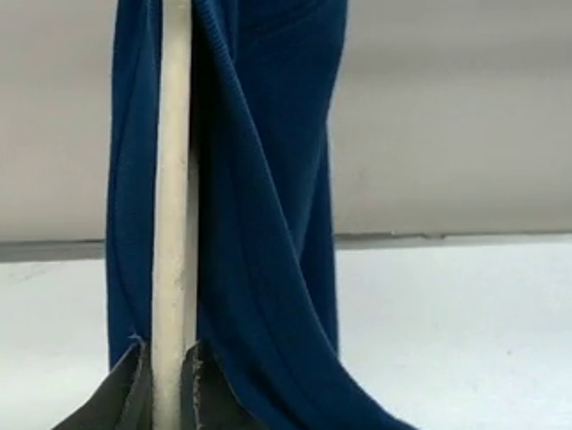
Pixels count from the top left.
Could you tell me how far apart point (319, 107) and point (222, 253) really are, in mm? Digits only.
57
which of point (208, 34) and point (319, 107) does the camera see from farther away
point (319, 107)
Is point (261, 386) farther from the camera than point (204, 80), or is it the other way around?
point (261, 386)
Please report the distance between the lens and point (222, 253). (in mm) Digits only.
170
